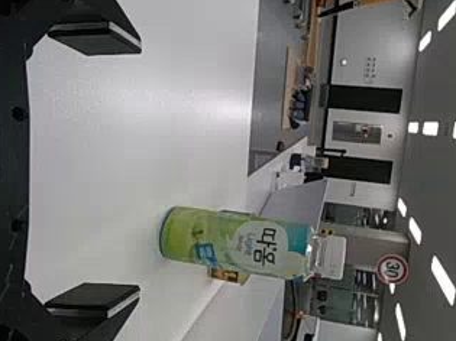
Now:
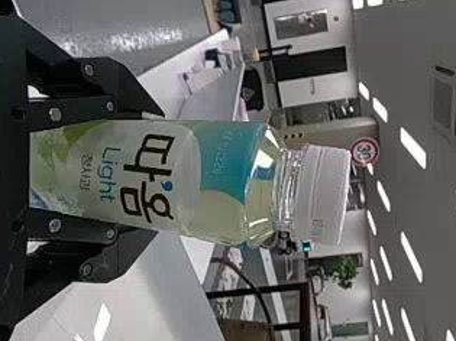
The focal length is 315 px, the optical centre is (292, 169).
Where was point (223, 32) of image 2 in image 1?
[304, 139]
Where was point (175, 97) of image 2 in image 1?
[267, 189]
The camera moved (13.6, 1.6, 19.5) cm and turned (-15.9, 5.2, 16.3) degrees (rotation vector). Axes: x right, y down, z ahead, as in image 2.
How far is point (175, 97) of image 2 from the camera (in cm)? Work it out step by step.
Same point in image 1: (267, 189)
Lens distortion: small
Without the rotation = (267, 189) rotated by (15.9, -5.2, -16.3) degrees = (232, 112)
Disparity in x = 232 - 175 = 57 px
Pixels from centre = 232 - 292 = -60 px
Depth = (focal length · move right - pixels from centre · move ahead) / disparity = (315 · 13.6 - (-60) · 19.5) / 57 = (4284 - (-1170)) / 57 = 5454 / 57 = 95.7 cm
